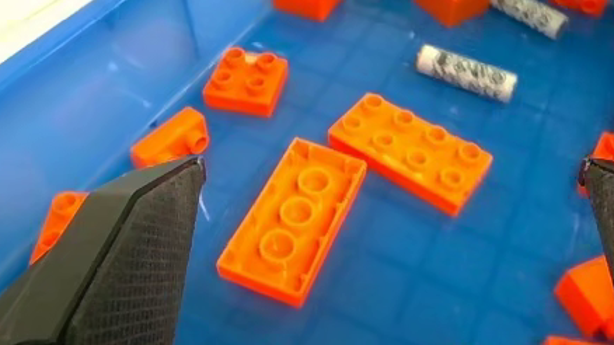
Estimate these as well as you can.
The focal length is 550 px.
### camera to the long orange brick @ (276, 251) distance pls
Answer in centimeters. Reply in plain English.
The long orange brick @ (276, 251) has a depth from the camera of 18.6 centimeters.

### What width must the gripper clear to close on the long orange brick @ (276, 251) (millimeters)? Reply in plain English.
The true width of the long orange brick @ (276, 251) is 32 millimeters.

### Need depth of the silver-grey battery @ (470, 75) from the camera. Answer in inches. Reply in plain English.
Seen from the camera, the silver-grey battery @ (470, 75) lies at a depth of 9.8 inches.

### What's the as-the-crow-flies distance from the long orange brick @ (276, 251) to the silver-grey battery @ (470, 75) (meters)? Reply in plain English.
The straight-line distance between the long orange brick @ (276, 251) and the silver-grey battery @ (470, 75) is 0.122 meters.

